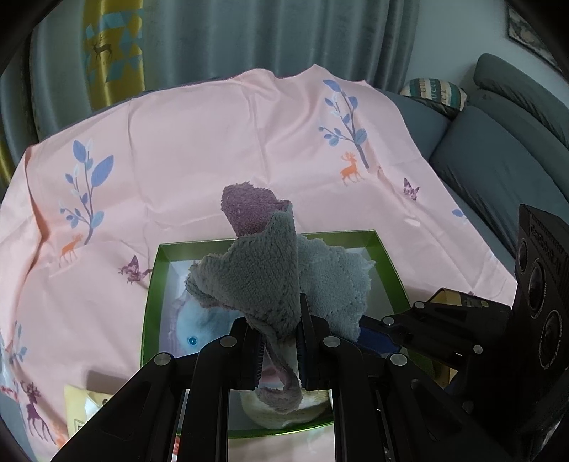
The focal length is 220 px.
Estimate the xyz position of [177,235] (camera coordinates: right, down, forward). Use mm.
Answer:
(-165, -11, 320)

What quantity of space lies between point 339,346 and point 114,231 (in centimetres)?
40.4

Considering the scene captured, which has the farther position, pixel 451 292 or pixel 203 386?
pixel 451 292

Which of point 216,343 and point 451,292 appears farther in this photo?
point 451,292

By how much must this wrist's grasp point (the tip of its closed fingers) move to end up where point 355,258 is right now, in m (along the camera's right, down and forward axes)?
(0.048, -0.025, 0.007)

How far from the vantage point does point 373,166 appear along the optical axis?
435 mm

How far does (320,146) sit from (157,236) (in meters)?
0.36

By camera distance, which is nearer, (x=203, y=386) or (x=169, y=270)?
(x=203, y=386)

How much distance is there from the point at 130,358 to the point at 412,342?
0.931 ft

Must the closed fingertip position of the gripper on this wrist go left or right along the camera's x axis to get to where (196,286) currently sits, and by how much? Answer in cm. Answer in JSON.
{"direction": "left", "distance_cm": 3.8}

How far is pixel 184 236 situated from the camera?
1.054 ft

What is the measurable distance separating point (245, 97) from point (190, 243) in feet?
1.04

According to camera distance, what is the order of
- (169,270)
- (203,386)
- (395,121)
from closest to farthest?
(203,386)
(169,270)
(395,121)

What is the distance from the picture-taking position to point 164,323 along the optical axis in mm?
201

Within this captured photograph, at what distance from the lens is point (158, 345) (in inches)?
7.03

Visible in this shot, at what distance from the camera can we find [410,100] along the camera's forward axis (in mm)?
630

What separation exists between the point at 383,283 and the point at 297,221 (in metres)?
0.17

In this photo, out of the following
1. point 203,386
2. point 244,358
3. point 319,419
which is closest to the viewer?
point 203,386

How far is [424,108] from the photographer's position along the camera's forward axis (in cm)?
62.5

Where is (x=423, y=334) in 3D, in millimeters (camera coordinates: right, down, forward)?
(78, 51, 96)

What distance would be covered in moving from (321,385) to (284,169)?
408mm

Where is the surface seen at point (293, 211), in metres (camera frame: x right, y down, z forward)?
(0.019, -0.054, 0.370)

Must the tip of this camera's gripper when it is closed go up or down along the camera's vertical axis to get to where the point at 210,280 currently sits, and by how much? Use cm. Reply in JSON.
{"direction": "up", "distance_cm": 1.9}

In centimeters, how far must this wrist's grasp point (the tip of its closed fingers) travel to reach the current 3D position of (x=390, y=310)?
16.9

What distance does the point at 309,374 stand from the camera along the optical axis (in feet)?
0.22

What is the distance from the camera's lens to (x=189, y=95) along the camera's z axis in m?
0.33

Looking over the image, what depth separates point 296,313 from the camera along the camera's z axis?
0.09 m
